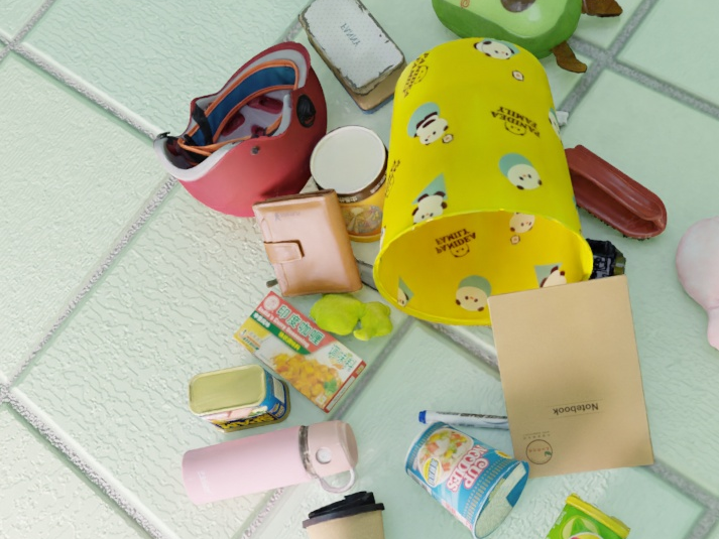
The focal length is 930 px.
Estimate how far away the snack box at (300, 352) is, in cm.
113.0
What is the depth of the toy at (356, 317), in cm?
111.5
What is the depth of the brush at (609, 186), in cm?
106.8
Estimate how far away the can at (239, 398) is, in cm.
110.0
